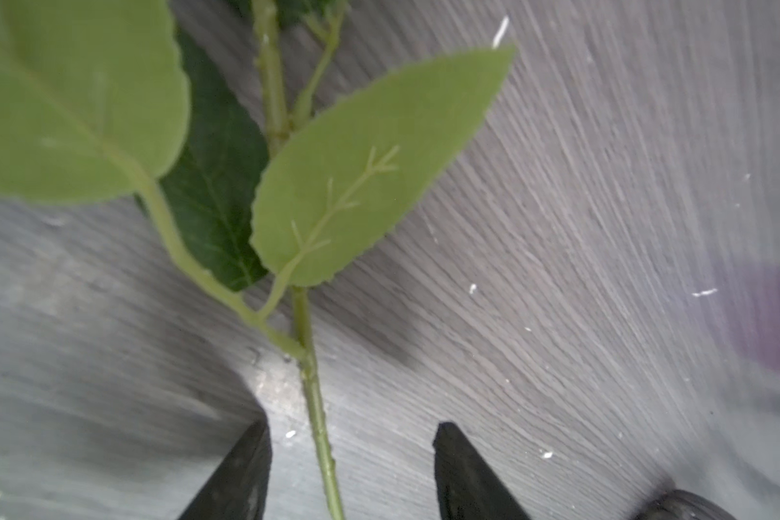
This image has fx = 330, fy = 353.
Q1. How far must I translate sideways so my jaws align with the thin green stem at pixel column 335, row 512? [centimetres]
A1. Left 0.4 cm.

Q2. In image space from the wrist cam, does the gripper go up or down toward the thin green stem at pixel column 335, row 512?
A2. Down.

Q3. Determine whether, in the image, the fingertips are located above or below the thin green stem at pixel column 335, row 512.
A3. Above.

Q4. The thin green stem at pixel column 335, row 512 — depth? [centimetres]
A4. Roughly 11.7 cm.

